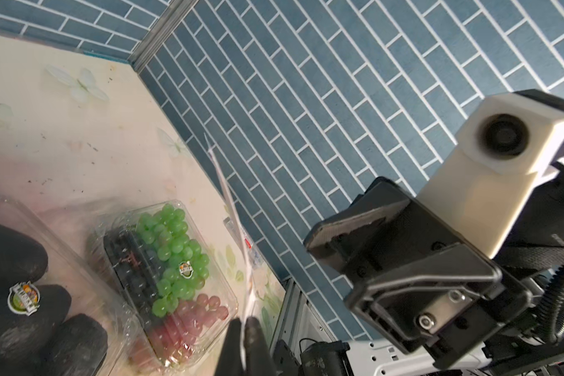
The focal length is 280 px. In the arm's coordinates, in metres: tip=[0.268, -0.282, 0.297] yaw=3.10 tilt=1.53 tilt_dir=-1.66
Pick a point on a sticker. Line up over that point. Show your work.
Sticker: at (24, 294)
Going straight down, the gripper lands at: (244, 321)
Offset right in the picture ~ -0.043 m
Offset up in the picture ~ 0.082 m
Picture right, in the arm's axes = (cos(yaw), sin(yaw)) = (cos(3.10), sin(3.10)) = (-0.999, 0.042)
Picture up, in the arm's axes = (-sin(yaw), cos(yaw)) = (-0.042, -0.999)
Move = offset right * picture right + offset up * picture up = -0.043 * (-0.999, 0.042) + 0.082 * (-0.042, -0.999) = (0.040, -0.084) m
Target = tip + move = (0.268, -0.282) + (0.040, -0.084) = (0.308, -0.366) m
Length of the move = sqrt(0.040**2 + (-0.084)**2) = 0.093 m
Lined up before the move (within 0.02 m)? 0.093 >= 0.02, so no
